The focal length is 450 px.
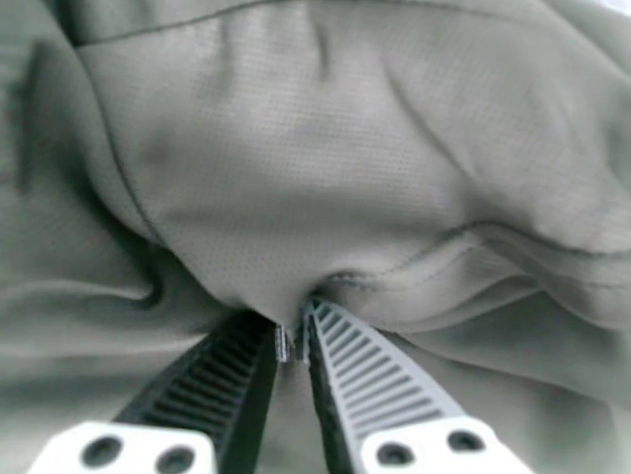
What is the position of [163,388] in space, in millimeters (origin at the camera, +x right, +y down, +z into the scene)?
(-30, 29, 87)

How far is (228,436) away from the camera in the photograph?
79 millimetres

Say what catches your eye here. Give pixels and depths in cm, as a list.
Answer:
- olive shirt (324, 167): 11.4 cm

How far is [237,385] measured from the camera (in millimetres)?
94

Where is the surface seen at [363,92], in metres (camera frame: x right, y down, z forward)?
(0.012, -0.036, 0.113)

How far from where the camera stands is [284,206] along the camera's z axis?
11.8 centimetres

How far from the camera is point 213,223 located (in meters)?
0.117

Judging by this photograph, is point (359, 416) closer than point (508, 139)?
Yes

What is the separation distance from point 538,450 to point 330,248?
9.7cm

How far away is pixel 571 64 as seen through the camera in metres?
0.113

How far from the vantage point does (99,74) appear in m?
0.109

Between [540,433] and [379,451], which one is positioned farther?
[540,433]

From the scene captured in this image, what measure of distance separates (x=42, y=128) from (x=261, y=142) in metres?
0.052

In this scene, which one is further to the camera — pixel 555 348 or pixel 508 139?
pixel 555 348

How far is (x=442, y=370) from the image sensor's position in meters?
0.146

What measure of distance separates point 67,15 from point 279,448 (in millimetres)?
130

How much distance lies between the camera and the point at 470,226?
130mm

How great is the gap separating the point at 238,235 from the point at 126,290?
3.4 cm
